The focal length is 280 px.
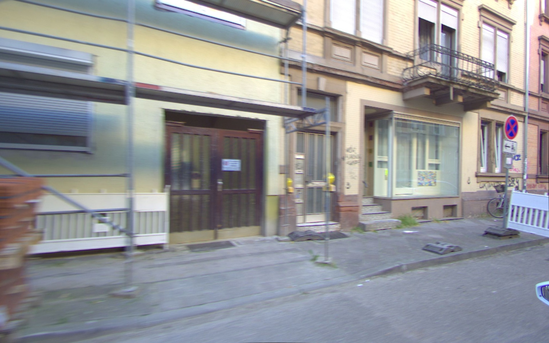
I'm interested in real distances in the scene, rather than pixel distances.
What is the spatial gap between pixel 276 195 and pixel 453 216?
269 inches

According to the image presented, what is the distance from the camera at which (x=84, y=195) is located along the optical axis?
4.76 metres

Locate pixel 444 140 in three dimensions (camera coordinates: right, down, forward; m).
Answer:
(6.04, -1.16, 10.15)

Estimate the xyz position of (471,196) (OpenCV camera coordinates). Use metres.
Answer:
(6.99, 0.79, 10.08)

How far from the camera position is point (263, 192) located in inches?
255

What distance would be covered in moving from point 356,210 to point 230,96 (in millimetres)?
4760

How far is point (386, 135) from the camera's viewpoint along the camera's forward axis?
8606mm

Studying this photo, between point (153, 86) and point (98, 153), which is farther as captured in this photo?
point (98, 153)

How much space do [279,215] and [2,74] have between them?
505 centimetres

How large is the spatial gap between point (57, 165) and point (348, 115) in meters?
6.35

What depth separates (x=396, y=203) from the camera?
8.42 m

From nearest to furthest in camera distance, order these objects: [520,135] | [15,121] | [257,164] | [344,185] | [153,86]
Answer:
[153,86] → [15,121] → [257,164] → [344,185] → [520,135]

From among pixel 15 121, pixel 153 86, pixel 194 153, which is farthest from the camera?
pixel 194 153

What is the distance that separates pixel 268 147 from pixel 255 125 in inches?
31.2

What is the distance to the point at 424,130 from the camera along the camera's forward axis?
32.6 feet

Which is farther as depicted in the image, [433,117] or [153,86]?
[433,117]

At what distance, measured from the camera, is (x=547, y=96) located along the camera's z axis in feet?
41.7

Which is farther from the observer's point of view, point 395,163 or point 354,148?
point 395,163

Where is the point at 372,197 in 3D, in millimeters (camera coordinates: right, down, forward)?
(2967, 717, 8723)

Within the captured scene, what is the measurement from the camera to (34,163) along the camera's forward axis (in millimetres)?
4516

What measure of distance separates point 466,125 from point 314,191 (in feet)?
21.9

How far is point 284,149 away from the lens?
6615mm

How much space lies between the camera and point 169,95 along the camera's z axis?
14.8ft
